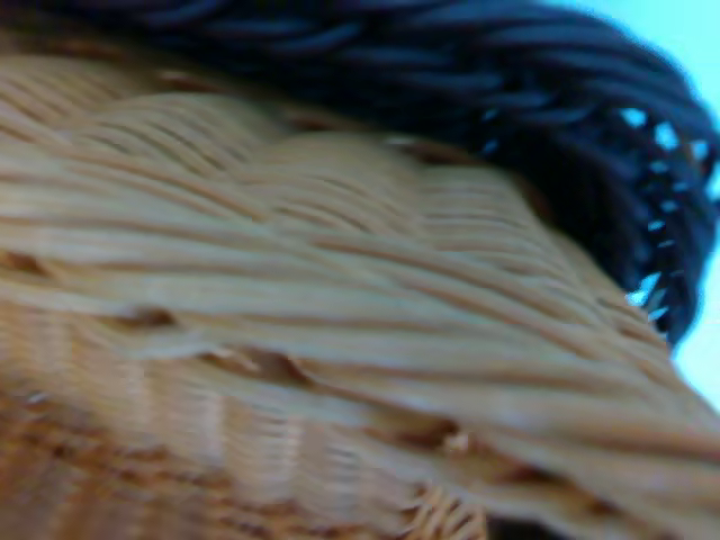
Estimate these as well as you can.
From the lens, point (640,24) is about nineteen centimetres away.
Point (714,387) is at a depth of twenty-six centimetres.
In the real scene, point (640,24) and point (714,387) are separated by fourteen centimetres, point to point.
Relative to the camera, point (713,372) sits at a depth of twenty-five centimetres.
